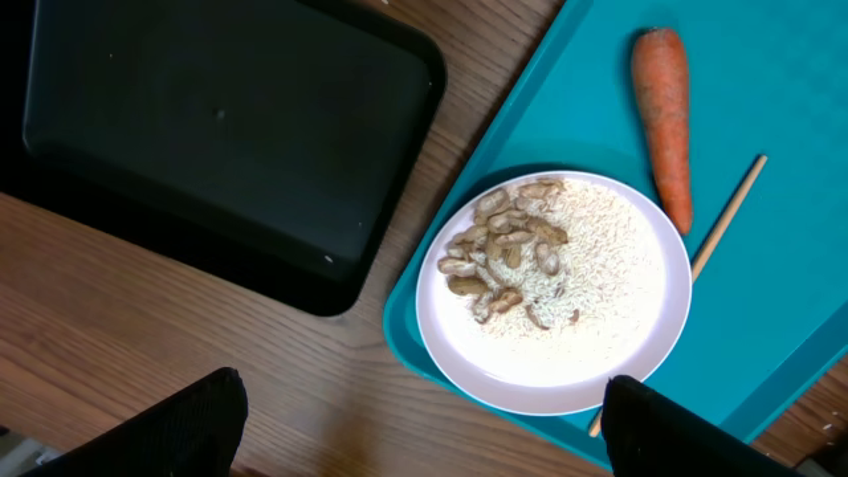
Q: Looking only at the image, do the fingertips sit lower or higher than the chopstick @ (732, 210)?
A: lower
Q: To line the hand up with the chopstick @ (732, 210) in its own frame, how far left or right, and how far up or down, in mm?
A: right 207 mm, down 36 mm
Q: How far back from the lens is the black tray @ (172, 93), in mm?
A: 280 mm
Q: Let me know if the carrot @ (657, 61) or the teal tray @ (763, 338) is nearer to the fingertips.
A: the carrot
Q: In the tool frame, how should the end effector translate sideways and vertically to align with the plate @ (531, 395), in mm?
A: right 83 mm, down 182 mm
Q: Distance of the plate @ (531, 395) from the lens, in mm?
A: 331 mm
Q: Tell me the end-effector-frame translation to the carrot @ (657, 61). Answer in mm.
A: right 130 mm, up 56 mm, forward 188 mm
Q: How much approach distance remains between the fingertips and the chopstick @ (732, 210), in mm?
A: 196 mm
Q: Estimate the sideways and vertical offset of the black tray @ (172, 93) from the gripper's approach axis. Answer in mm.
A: left 165 mm, up 35 mm
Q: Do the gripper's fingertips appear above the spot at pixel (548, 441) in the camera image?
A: yes
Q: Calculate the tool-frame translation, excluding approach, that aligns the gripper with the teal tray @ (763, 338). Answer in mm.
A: right 254 mm, down 135 mm
